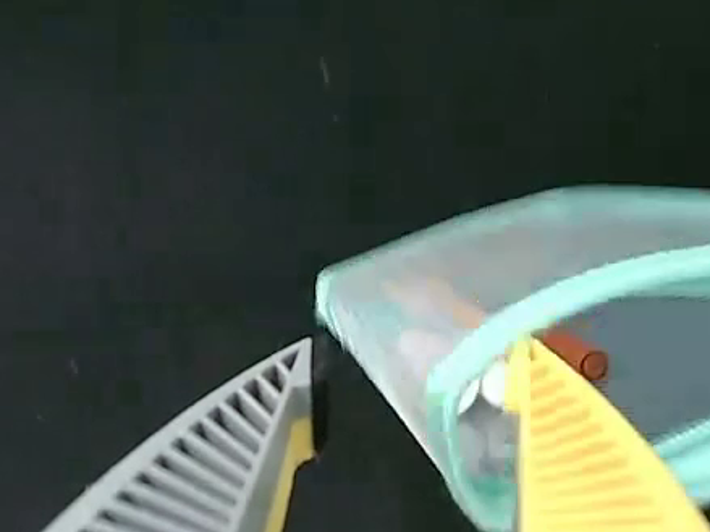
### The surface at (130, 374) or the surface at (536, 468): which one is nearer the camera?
the surface at (536, 468)

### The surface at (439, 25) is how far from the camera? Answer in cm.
about 38.9cm

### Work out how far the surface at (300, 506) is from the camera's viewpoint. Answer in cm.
about 31.9cm

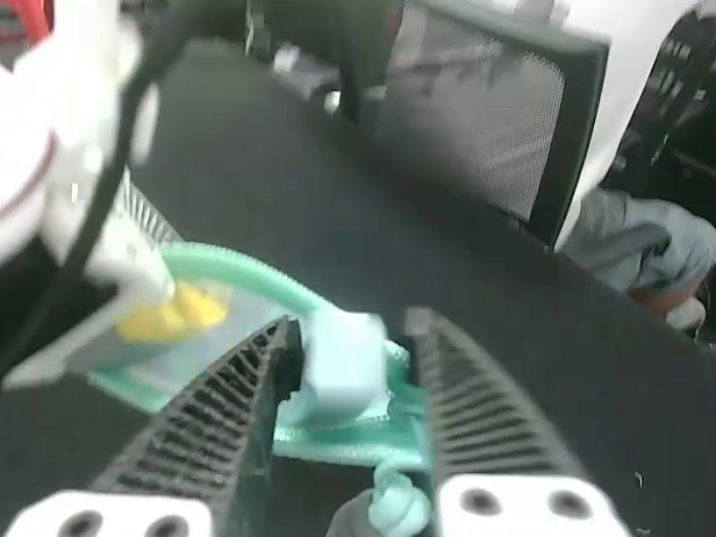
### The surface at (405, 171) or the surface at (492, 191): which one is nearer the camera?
the surface at (405, 171)

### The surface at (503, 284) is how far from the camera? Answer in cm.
about 44.7cm

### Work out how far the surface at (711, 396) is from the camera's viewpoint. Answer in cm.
about 40.4cm

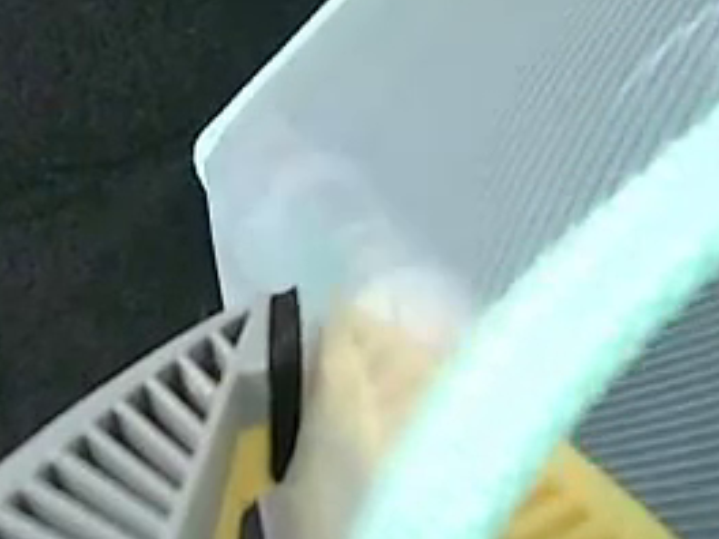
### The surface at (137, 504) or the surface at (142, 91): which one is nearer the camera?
the surface at (137, 504)

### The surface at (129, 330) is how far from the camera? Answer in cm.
about 24.7cm

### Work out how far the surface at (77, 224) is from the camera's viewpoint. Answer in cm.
about 24.7cm

